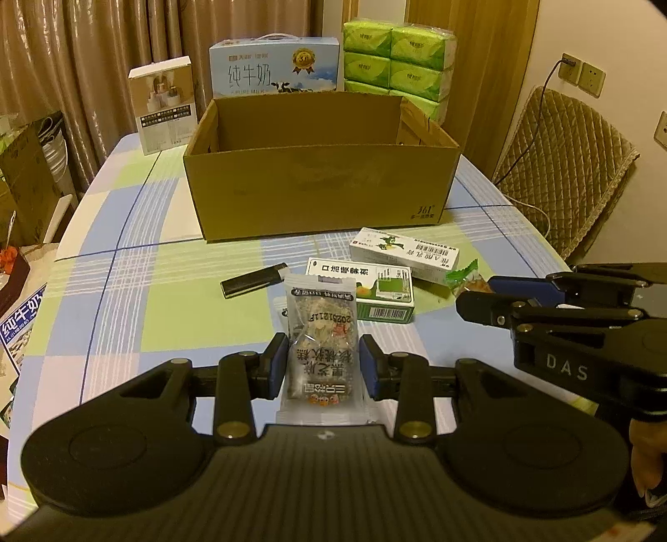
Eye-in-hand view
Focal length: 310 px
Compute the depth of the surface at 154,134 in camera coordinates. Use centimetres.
53.0
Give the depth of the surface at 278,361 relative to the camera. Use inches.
4.6
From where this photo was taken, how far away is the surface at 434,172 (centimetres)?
36.1
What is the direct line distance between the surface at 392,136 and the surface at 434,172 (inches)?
8.2
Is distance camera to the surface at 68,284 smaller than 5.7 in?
No
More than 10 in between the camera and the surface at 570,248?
Yes
